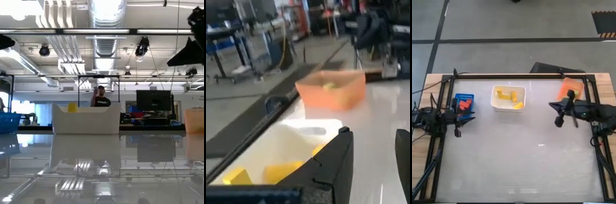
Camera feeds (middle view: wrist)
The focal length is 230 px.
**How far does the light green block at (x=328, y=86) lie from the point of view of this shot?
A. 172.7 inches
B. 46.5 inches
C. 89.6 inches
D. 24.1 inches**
D.

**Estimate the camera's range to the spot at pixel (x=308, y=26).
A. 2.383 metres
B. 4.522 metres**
B.

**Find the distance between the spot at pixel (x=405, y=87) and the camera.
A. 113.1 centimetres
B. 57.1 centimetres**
B.

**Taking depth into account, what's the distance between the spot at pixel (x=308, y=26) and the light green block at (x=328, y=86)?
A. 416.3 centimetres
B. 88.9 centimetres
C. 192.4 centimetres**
A.

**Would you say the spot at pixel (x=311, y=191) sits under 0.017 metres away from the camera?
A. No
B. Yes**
A.

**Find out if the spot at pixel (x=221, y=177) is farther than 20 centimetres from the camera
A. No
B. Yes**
B.

